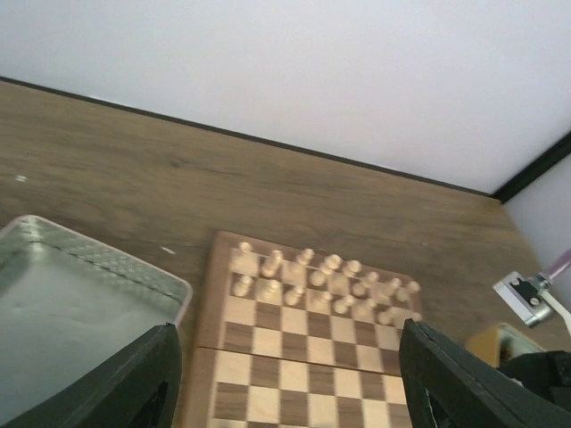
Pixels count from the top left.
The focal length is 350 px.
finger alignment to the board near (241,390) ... Left 5 cm, down 21 cm.
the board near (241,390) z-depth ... 32 cm.
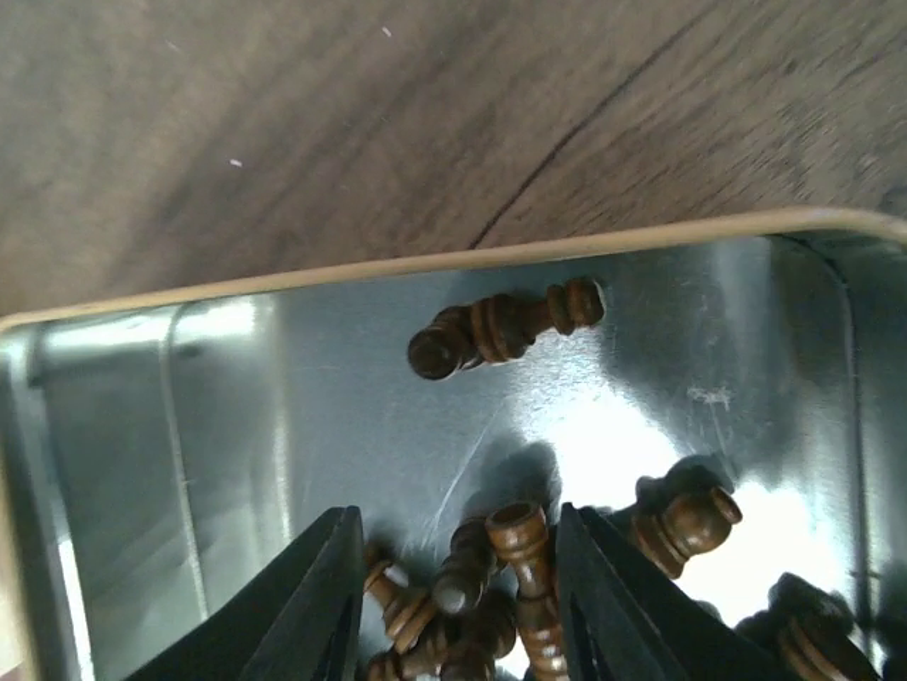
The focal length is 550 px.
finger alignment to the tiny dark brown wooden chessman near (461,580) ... Right 0 cm, down 3 cm.
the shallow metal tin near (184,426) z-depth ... 18 cm.
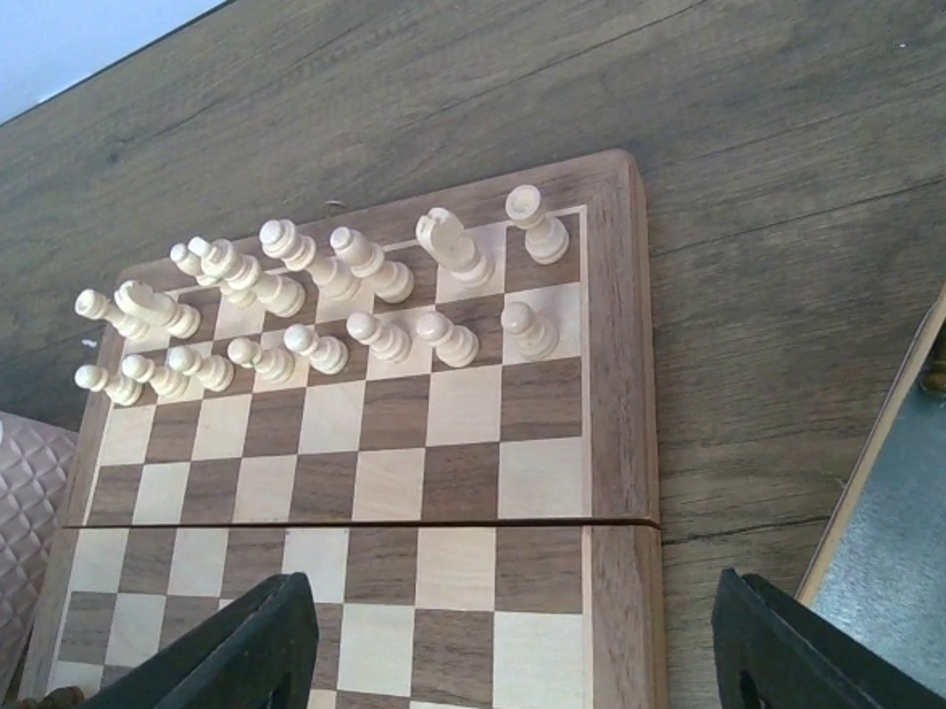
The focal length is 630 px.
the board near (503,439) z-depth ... 23 cm.
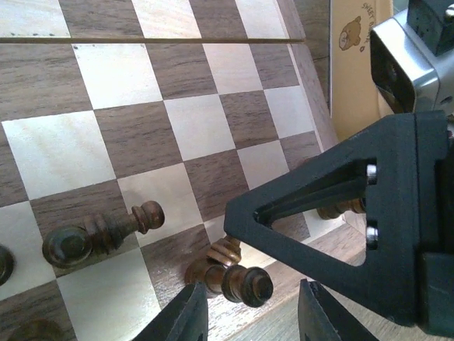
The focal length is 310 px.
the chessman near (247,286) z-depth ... 10 cm.
